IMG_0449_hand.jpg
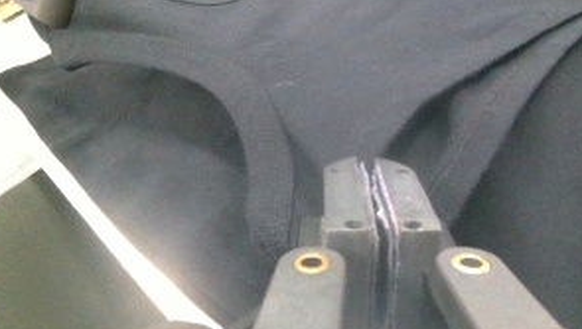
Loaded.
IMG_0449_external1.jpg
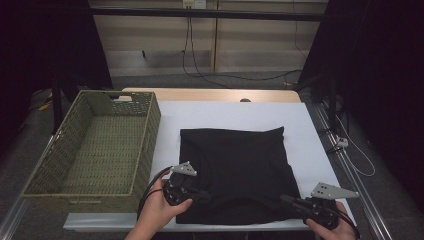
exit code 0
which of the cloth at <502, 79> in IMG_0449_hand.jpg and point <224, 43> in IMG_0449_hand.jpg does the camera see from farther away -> Point <224, 43> in IMG_0449_hand.jpg
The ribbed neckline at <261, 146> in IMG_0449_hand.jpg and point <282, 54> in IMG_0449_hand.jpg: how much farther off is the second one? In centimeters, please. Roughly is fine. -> 4cm
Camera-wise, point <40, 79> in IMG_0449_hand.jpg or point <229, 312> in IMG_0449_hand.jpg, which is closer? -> Point <229, 312> in IMG_0449_hand.jpg
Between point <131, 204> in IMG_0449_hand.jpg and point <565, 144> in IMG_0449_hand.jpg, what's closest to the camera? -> Point <565, 144> in IMG_0449_hand.jpg
